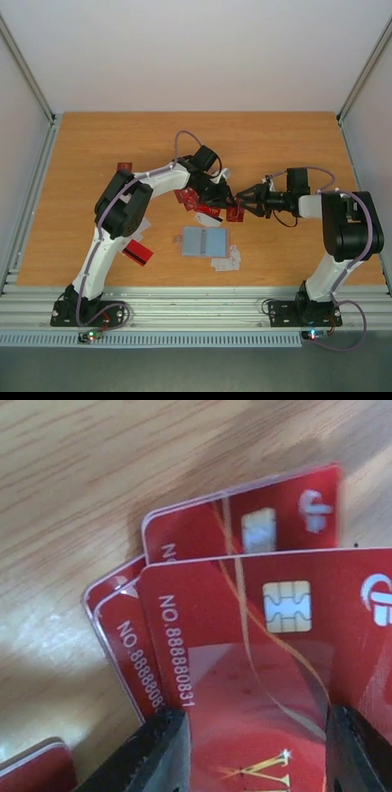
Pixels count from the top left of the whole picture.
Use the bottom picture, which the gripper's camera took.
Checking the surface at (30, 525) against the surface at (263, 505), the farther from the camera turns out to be the surface at (263, 505).
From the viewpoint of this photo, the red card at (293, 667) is three inches away.
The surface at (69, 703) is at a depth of three inches.
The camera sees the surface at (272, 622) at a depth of three inches.
